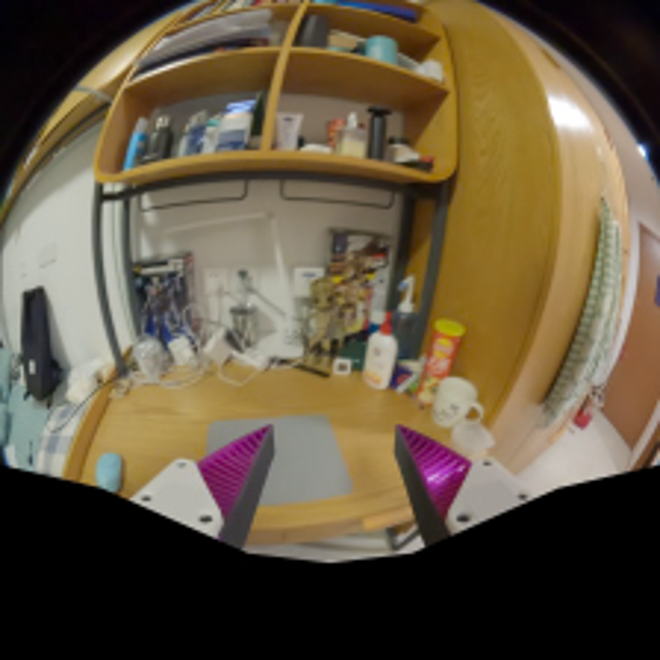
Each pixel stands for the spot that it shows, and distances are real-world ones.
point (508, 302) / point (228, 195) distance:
74.8 centimeters
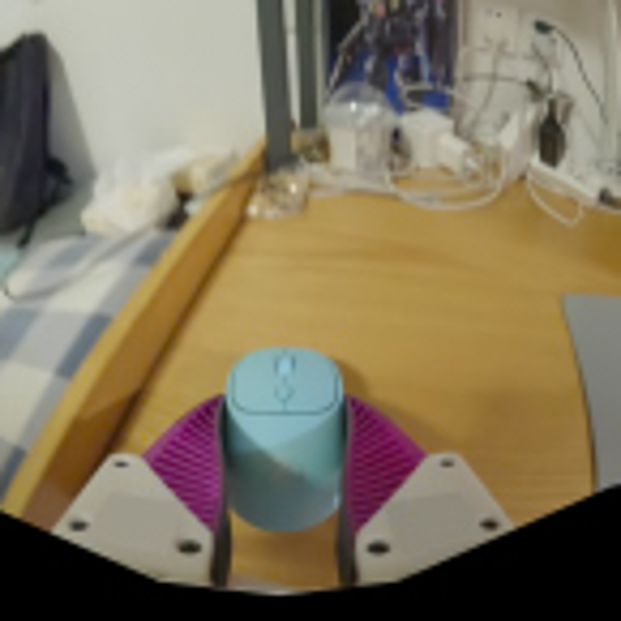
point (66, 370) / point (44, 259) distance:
26.6 centimeters
